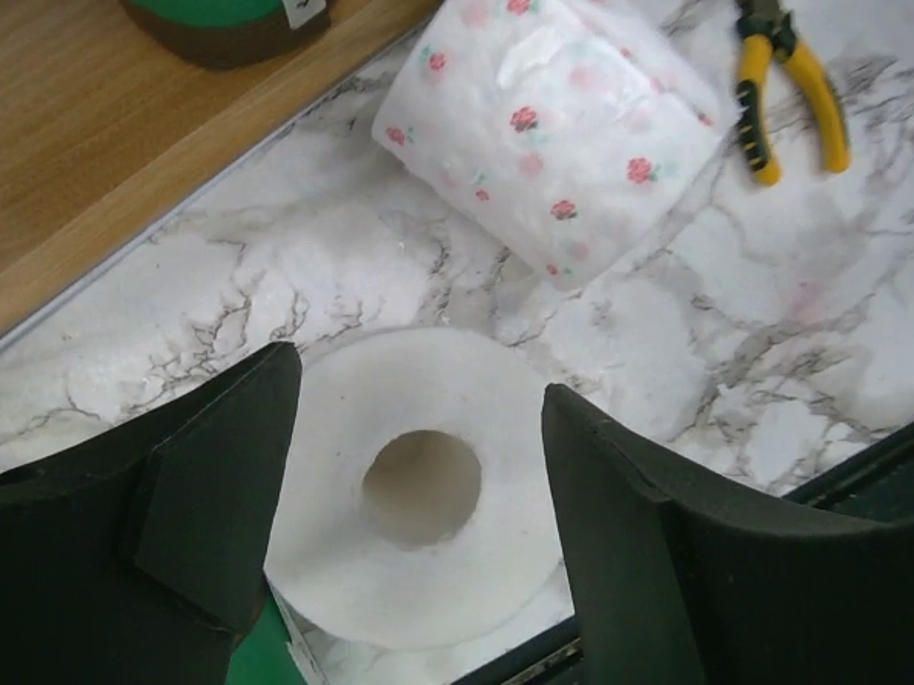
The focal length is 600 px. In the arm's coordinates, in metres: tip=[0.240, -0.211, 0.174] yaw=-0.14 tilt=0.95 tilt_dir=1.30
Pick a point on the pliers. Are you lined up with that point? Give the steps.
Pliers: at (767, 31)
Going straight down, the gripper lands at: (385, 390)
Gap right in the picture ≈ 0.227 m
Gap up in the picture ≈ 0.197 m
Picture right, in the arm's axes = (cos(yaw), sin(yaw)) = (cos(-0.14), sin(-0.14)) = (0.990, -0.140)
Picture up, in the arm's axes = (-sin(yaw), cos(yaw)) = (0.140, 0.990)
Move = gap right × picture right + gap up × picture up = 0.227 × (0.990, -0.140) + 0.197 × (0.140, 0.990) = (0.252, 0.163) m
Target = tip + move = (0.240, -0.211) + (0.252, 0.163) = (0.492, -0.048) m
Distance to move = √(0.252² + 0.163²) = 0.300 m
Lined up (within 0.02 m)? 0.300 ≥ 0.02, so no
